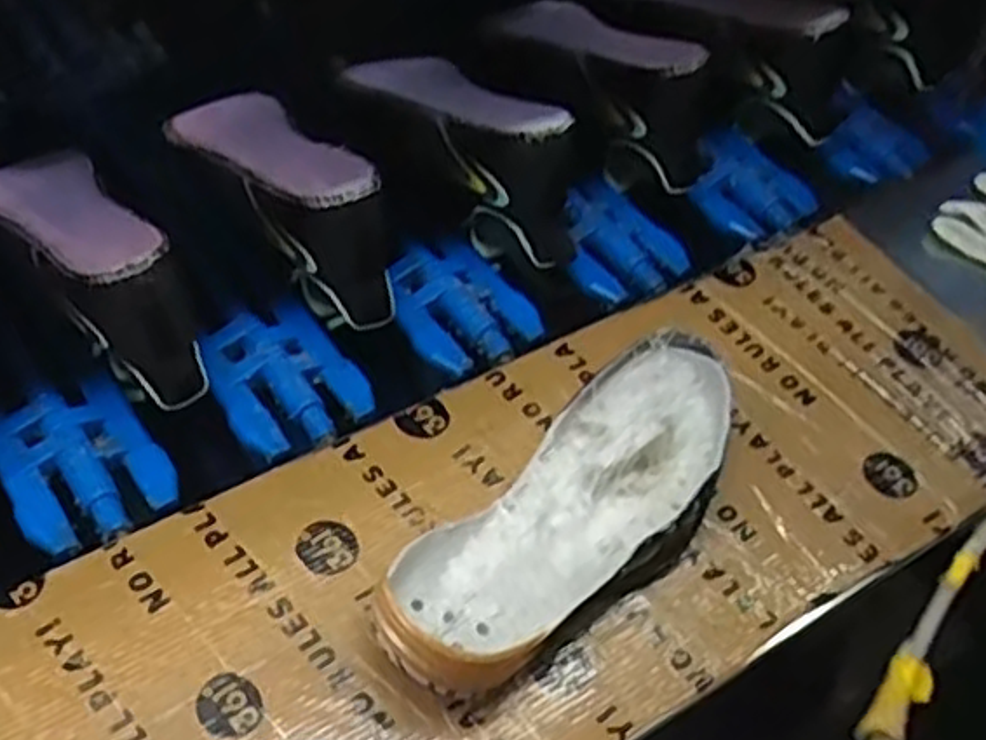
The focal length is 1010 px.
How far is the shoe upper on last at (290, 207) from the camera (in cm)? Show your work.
Edges: (205, 103), (391, 322)
Physical size ≈ 19.4 cm
Apparent size = √((391 - 205)² + (322 - 103)²) = 287 px
Distance from the camera = focal length · physical size / apparent size = 1010 · 19.4 / 287 = 68.3 cm
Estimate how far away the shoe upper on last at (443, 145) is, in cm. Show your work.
Edges: (382, 59), (562, 267)
Physical size ≈ 20.1 cm
Apparent size = √((562 - 382)² + (267 - 59)²) = 275 px
Distance from the camera = focal length · physical size / apparent size = 1010 · 20.1 / 275 = 73.8 cm
